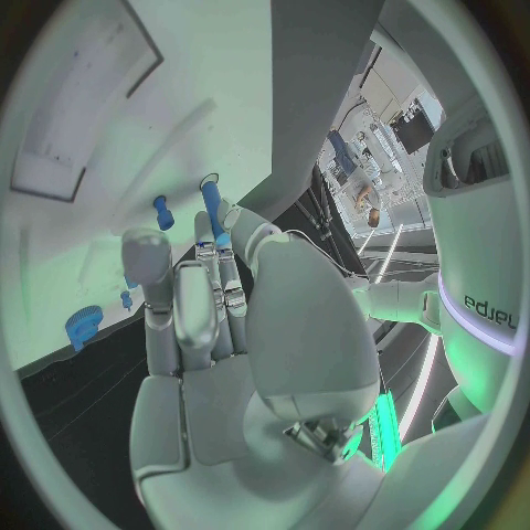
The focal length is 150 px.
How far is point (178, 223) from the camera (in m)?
0.150
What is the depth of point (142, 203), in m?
0.089
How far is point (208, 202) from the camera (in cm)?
12.4
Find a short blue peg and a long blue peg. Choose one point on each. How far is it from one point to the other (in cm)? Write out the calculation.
Short blue peg: at (163, 211), depth ≈ 9.8 cm
Long blue peg: at (211, 207), depth ≈ 12.4 cm
Offset across the image ≈ 3.2 cm
Depth offset = 12.4 - 9.8 = 2.6 cm
Total distance = √(offset across the image² + depth offset²) = √(3.2² + 2.6²) = 4.1 cm
